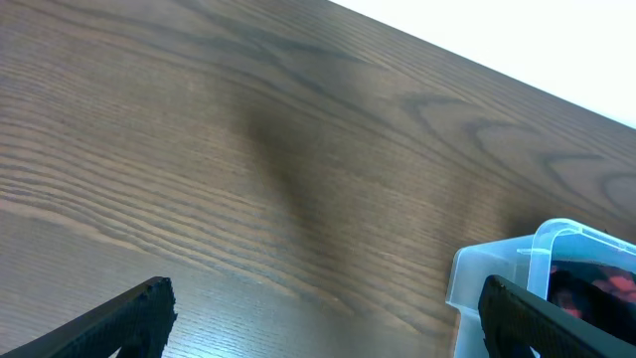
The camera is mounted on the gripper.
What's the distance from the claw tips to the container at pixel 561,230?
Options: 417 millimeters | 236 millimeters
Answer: 236 millimeters
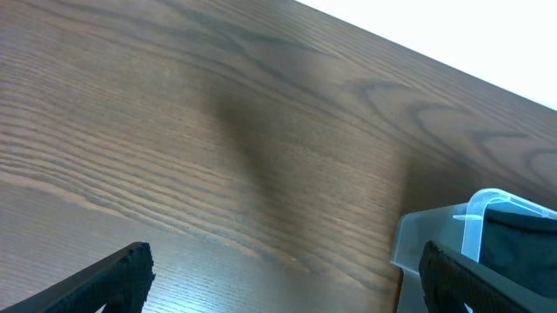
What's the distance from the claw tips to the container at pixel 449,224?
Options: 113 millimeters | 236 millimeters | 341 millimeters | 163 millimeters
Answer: 236 millimeters
